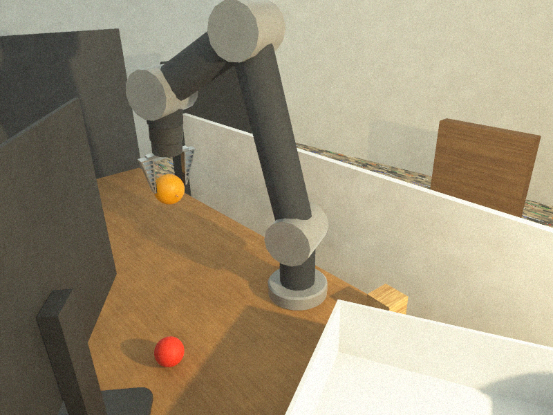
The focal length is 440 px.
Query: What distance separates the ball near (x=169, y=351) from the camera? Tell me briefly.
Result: Roughly 79.4cm.
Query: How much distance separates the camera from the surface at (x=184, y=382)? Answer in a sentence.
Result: It's about 78.8cm away.
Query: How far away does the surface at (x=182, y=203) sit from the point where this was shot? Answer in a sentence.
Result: It's roughly 147.7cm from the lens.
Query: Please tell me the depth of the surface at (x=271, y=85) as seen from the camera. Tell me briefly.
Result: Depth: 81.3cm.
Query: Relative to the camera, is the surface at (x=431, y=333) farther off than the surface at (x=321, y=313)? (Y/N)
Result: N
